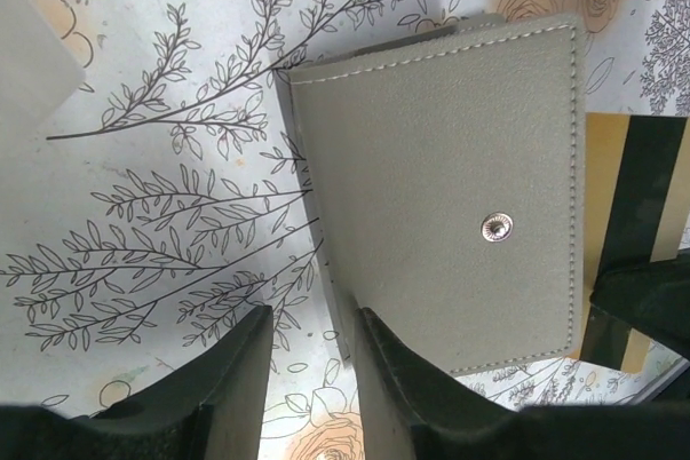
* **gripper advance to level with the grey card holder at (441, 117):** 1.0 in.
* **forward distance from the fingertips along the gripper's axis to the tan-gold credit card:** 1.0 in.
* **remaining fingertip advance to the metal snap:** 0.5 in.
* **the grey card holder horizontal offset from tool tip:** 1.3 in to the right.
